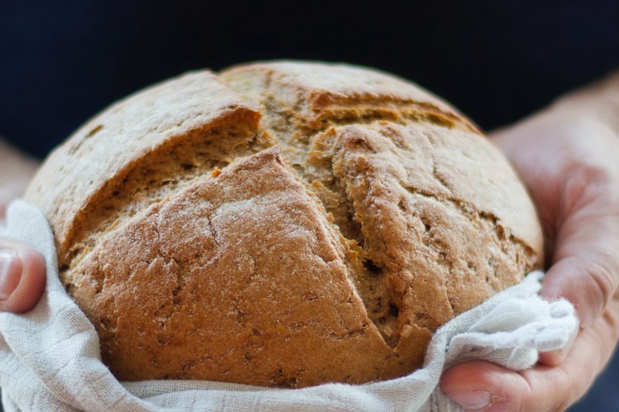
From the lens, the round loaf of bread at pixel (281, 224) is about 0.40m away.
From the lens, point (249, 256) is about 0.39m away.
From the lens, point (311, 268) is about 0.39m away.
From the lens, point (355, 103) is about 0.45m away.
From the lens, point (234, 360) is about 0.39m away.
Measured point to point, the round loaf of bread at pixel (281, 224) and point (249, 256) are 0.02m apart.
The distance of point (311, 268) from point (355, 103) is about 0.10m.
